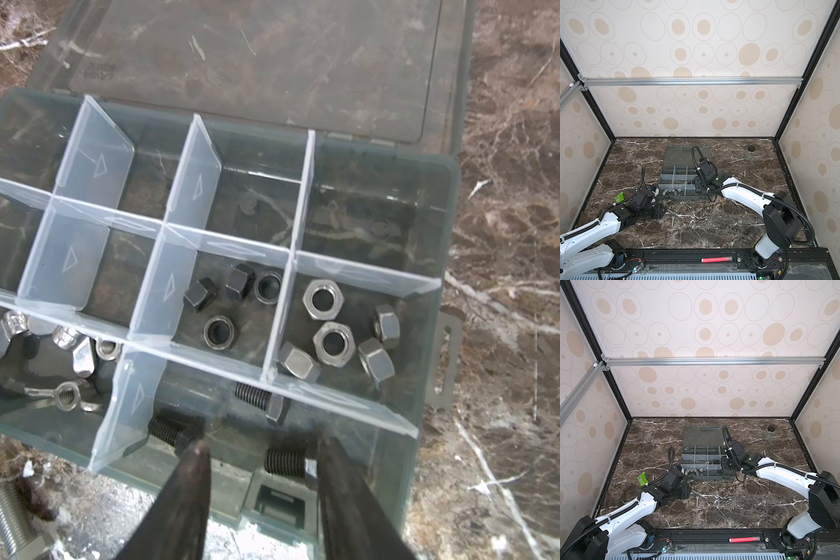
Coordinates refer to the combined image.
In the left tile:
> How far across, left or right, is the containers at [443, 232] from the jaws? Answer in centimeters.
right: 9.4
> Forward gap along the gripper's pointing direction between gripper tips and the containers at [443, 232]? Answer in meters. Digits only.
0.093
